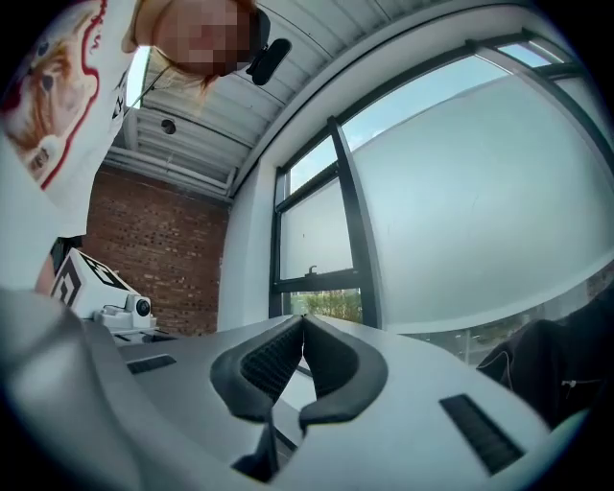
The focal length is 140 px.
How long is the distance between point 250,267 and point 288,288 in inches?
15.83

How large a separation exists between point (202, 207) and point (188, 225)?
0.412 meters

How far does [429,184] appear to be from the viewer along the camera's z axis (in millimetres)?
628

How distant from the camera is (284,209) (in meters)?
1.574

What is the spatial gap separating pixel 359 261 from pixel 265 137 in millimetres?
1855

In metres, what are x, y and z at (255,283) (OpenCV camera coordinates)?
(-0.469, 0.382, 1.275)

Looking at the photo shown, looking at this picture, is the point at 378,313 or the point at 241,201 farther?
the point at 241,201

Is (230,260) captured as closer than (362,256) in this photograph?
No

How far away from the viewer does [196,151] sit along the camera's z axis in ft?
5.555

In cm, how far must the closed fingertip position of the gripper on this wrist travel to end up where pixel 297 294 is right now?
118.2

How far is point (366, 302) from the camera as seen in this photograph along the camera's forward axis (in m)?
0.676

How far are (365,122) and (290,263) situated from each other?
1.504 m

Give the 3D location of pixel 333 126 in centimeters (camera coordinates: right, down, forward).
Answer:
(28.2, -120.6, 124.9)

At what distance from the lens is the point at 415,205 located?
675 millimetres

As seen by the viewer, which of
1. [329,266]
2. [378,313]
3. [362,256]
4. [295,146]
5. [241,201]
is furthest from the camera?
[241,201]

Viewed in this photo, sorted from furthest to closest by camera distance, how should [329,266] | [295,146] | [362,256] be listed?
[295,146]
[329,266]
[362,256]

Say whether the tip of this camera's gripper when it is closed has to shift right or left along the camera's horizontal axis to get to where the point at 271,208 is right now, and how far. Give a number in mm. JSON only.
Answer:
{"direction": "left", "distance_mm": 411}

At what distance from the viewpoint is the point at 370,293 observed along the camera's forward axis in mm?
686

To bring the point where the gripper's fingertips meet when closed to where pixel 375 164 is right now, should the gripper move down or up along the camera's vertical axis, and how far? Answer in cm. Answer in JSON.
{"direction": "up", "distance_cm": 61.4}

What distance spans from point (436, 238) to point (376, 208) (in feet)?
1.286

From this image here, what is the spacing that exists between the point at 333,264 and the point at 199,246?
2054mm

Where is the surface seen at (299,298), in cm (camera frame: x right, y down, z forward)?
(-5.5, 48.3, 118.8)

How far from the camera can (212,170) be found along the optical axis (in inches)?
83.82

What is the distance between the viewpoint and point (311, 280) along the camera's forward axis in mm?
1048

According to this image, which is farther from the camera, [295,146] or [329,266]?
[295,146]

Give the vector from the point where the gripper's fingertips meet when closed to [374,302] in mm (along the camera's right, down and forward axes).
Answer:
(349, 248, 546)

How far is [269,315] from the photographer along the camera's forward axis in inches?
49.32
